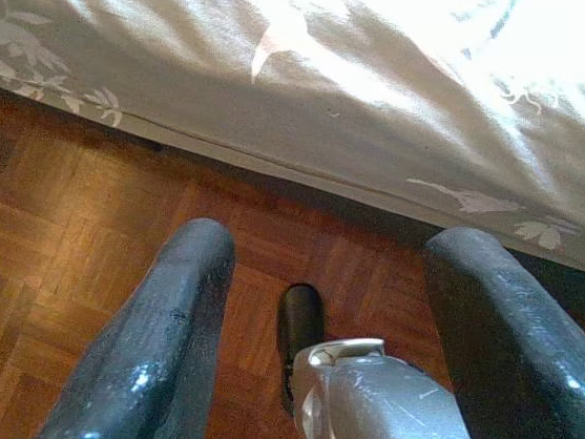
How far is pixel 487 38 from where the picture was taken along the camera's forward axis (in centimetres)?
26.7

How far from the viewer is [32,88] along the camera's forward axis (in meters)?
0.457

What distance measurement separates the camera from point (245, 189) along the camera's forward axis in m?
0.683

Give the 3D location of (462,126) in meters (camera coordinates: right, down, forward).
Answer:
(0.112, -0.061, 0.277)

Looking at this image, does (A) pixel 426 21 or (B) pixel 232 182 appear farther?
(B) pixel 232 182

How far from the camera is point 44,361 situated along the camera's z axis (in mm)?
665

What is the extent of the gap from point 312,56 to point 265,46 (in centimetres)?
3.2

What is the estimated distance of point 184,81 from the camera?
0.316 meters

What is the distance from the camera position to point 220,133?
1.262 feet

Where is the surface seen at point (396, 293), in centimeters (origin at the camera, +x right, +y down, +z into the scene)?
(16.4, 11.7, 67.2)

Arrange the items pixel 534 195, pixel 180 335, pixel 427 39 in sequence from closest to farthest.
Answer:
pixel 180 335 → pixel 427 39 → pixel 534 195

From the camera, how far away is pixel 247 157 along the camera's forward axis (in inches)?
16.42

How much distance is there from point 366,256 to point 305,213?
119 millimetres

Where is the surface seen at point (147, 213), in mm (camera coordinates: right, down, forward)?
(-231, -9, 677)

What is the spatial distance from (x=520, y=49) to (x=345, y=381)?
23.4cm

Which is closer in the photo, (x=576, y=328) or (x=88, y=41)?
(x=576, y=328)

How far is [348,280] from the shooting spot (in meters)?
0.675

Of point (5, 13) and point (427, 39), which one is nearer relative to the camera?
point (427, 39)

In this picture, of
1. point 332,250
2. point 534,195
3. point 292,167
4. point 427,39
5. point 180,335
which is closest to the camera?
point 180,335

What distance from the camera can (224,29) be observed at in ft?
0.917

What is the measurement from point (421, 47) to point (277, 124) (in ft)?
0.390

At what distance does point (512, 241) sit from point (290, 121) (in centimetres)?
26.7

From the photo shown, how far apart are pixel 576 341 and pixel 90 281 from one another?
2.339 feet
